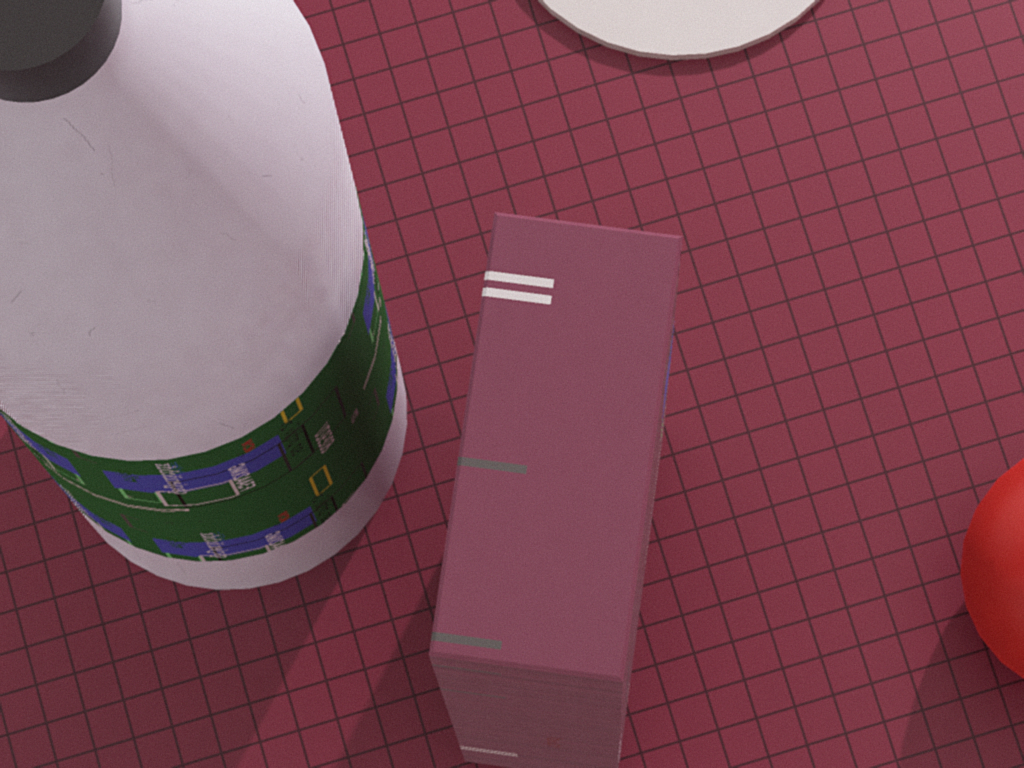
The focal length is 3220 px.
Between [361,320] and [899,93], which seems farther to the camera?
[899,93]

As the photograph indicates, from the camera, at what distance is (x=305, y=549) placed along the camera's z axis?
771 mm

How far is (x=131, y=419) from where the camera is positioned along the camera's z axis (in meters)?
0.607

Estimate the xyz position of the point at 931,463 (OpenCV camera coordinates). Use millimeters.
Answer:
(104, 20, 797)

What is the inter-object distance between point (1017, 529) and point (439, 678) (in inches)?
6.60

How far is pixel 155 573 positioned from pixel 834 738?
0.171 m

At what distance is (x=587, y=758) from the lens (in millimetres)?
740

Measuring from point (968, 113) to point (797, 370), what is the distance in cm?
8.0

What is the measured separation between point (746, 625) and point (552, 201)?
0.388ft

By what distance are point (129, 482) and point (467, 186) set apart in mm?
179

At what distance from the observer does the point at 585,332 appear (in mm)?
624

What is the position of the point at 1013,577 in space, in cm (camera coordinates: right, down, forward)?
(11.5, 4.5, 74.1)

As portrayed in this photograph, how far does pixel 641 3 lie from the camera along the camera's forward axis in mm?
822

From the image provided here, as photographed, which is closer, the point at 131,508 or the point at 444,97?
the point at 131,508

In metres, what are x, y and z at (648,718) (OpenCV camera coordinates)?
(0.033, 0.082, 0.784)

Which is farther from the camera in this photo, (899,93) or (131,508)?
(899,93)

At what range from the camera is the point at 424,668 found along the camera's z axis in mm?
789

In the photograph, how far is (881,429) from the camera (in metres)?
0.799

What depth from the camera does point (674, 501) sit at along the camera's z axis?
79.7 cm

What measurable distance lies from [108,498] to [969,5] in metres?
0.271

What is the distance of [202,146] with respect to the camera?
1.786ft
